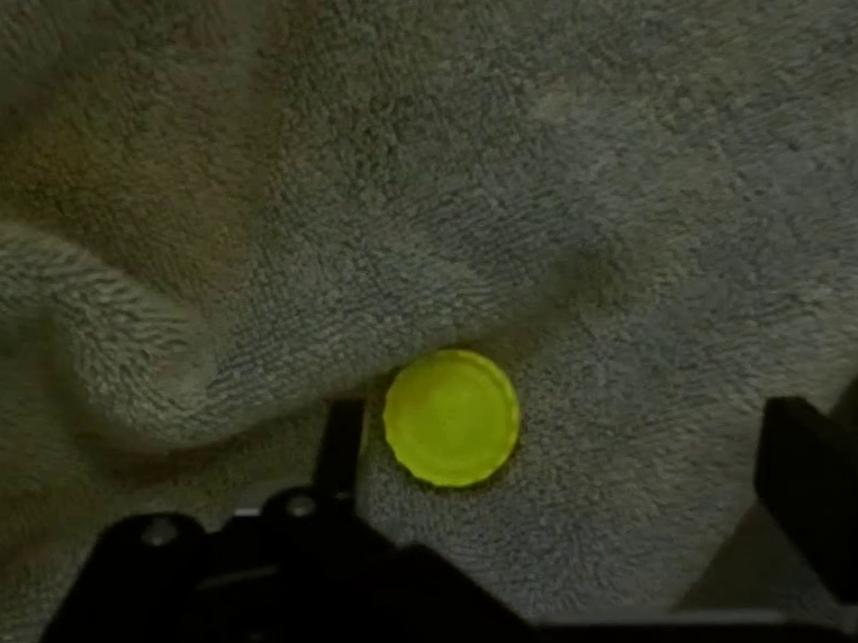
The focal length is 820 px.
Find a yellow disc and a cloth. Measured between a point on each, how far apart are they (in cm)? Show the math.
Yellow disc: at (451, 418), depth ≈ 18.4 cm
Cloth: at (479, 205), depth ≈ 17.7 cm
Difference across the image ≈ 4.7 cm
Depth difference = 18.4 − 17.7 = 0.7 cm
Straight-line distance = √(difference across the image² + depth difference²) = √(4.7² + 0.7²) = 4.8 cm
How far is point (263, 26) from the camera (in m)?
0.160
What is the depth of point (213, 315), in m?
0.173
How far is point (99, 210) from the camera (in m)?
0.162
